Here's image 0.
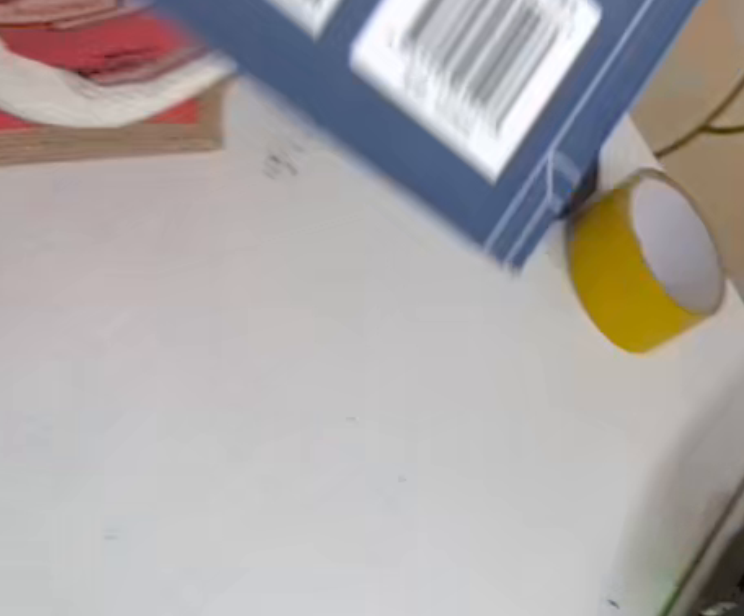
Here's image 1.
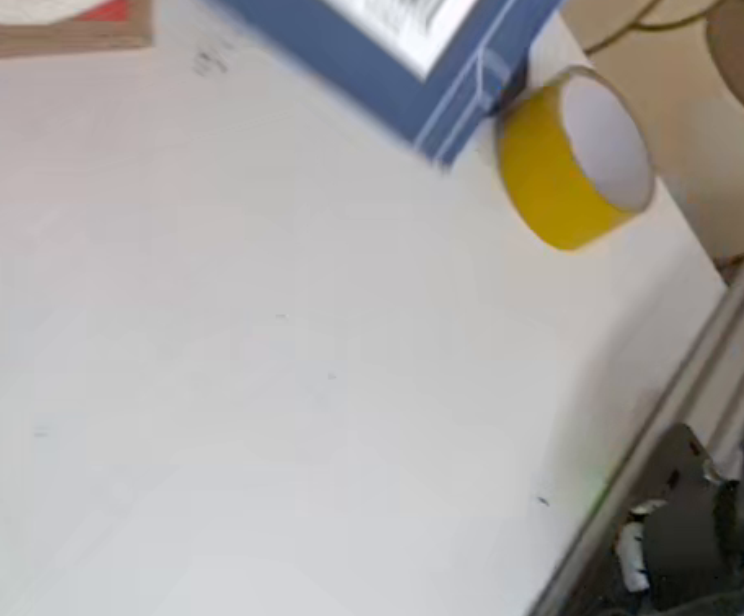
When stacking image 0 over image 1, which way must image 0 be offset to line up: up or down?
up
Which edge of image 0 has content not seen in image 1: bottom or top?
top
